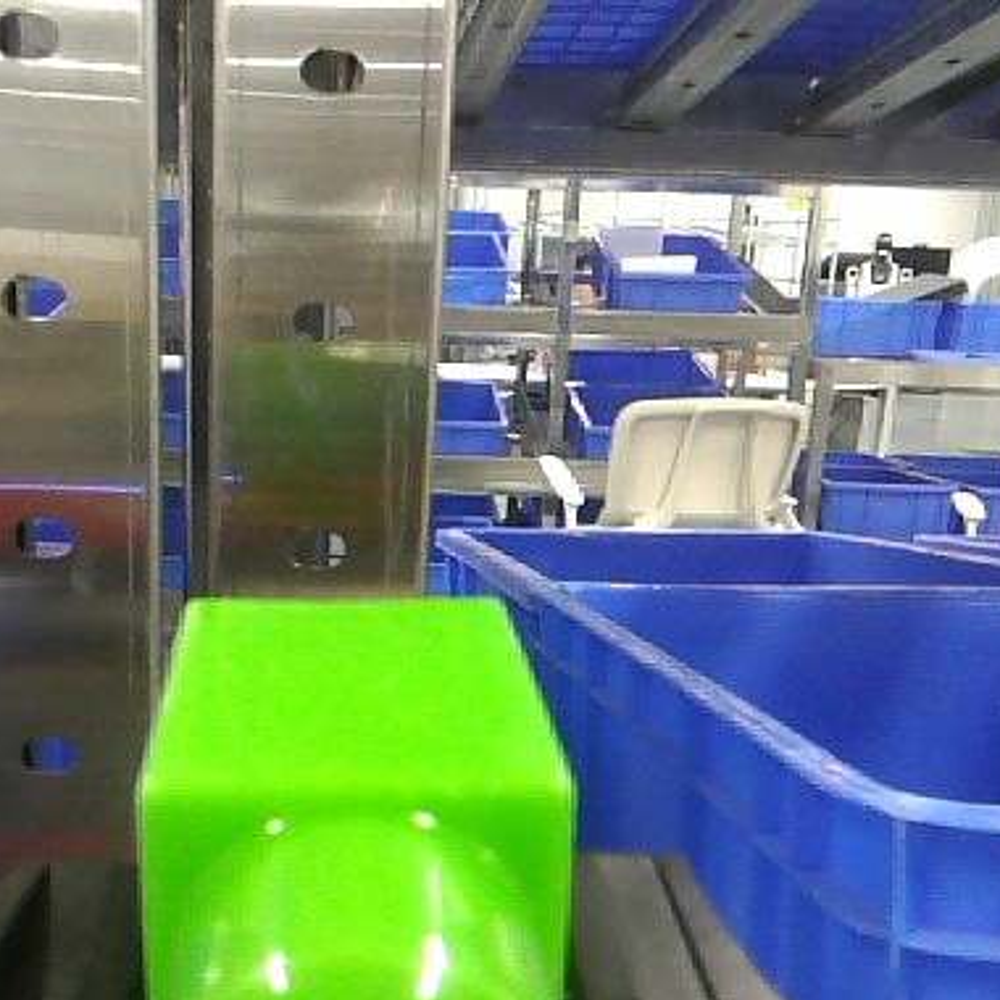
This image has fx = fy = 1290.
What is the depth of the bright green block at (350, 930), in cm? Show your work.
True size ≈ 3.1 cm
Opposite edges: (143, 932), (569, 928)
Size in the image = √((569 − 143)² + (932 − 928)²) = 426 px
Depth = focal length × true size ÷ size in the image = 1290 × 3.1 ÷ 426 = 9.4 cm
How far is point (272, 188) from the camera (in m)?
0.253
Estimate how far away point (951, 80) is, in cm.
92.2
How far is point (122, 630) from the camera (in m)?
0.265
